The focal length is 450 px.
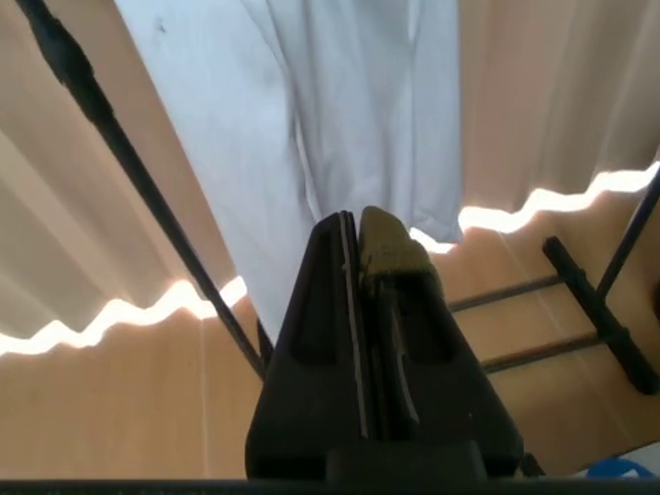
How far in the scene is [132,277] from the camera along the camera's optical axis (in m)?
1.096

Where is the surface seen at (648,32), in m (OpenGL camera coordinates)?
(0.612, 0.415, -0.873)

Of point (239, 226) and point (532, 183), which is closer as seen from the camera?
point (239, 226)

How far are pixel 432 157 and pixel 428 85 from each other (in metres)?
0.118

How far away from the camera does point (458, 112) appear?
655 mm

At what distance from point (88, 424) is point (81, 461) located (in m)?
0.084

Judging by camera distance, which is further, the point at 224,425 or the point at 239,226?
the point at 224,425

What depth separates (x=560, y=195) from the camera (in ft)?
3.901

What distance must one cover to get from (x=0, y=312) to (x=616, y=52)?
153.5 cm

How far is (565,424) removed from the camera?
869 millimetres

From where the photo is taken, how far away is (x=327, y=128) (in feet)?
1.347

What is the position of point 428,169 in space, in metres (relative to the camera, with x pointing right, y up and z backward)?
(0.147, 0.119, -0.689)

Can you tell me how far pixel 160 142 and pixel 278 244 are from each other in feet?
1.928

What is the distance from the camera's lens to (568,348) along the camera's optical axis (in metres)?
0.954

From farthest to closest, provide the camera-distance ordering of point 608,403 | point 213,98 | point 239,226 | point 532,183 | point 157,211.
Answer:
point 532,183 > point 608,403 > point 157,211 > point 239,226 > point 213,98

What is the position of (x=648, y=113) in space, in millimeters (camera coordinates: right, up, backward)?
(725, 306, -1034)

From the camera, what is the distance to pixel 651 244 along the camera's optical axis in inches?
42.69

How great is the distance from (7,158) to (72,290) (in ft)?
1.390

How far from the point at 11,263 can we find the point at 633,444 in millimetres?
1336

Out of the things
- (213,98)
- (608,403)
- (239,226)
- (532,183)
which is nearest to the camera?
(213,98)

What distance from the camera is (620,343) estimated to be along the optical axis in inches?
36.44

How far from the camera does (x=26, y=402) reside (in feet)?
3.669

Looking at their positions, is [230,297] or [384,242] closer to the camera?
[384,242]
